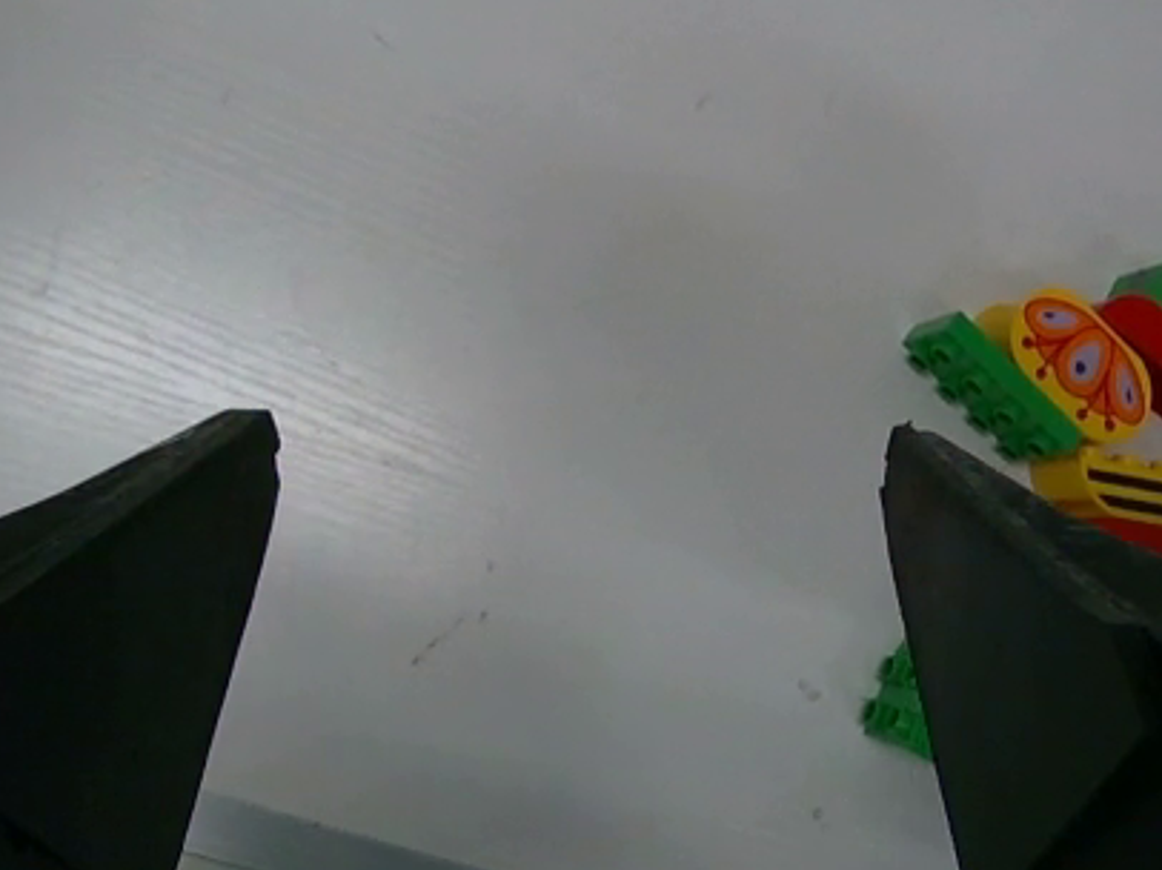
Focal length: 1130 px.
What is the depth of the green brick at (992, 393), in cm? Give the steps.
Physical size ≈ 6.3 cm
Edge pixels: (922, 323), (1051, 453)
Size in pixels = √((1051 − 922)² + (453 − 323)²) = 183 px
Depth = focal length × physical size ÷ size in pixels = 1130 × 6.3 ÷ 183 = 38.9 cm
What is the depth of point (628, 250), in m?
0.39
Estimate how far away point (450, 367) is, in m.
0.37
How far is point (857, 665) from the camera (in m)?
0.39
